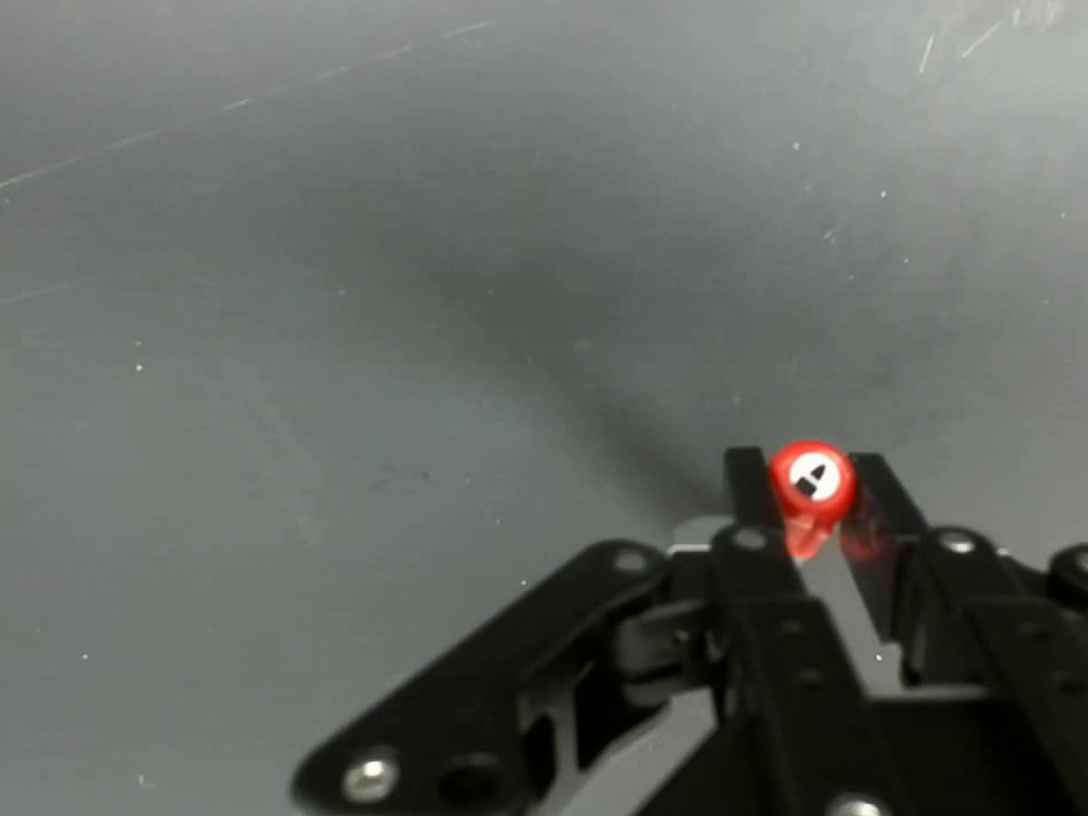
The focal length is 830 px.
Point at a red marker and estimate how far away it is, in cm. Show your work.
Position in the image: (815, 479)
Edge pixels: (804, 441), (828, 536)
Size in pixels = √((828 - 804)² + (536 - 441)²) = 98 px
True size ≈ 1.9 cm
Distance from the camera = focal length · true size / size in pixels = 830 · 1.9 / 98 = 16.1 cm
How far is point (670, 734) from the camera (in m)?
0.33
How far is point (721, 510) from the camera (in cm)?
28.2
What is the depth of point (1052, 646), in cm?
9.5
